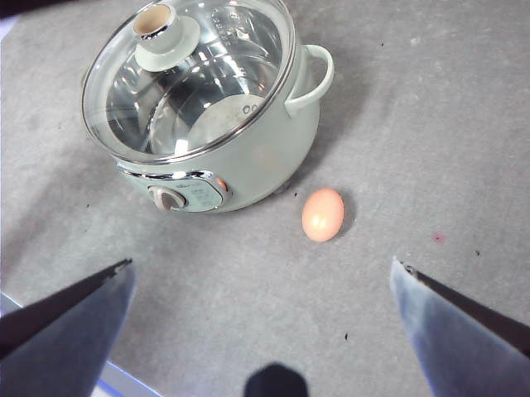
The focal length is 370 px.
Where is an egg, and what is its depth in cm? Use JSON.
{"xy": [323, 214], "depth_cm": 37.6}
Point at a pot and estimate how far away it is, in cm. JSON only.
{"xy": [273, 157], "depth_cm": 37.5}
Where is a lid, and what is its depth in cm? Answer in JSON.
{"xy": [190, 74], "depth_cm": 47.0}
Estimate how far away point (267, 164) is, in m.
0.375
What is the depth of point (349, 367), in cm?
34.4
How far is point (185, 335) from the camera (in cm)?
40.4
